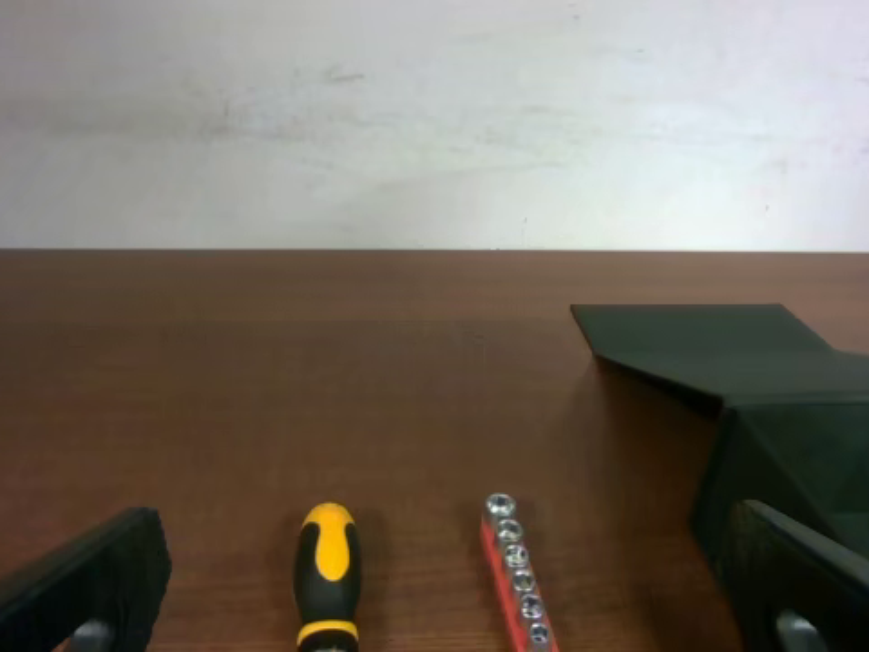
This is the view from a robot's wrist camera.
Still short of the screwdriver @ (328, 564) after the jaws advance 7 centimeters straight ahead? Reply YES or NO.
YES
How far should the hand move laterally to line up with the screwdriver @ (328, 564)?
Left: 51 millimeters
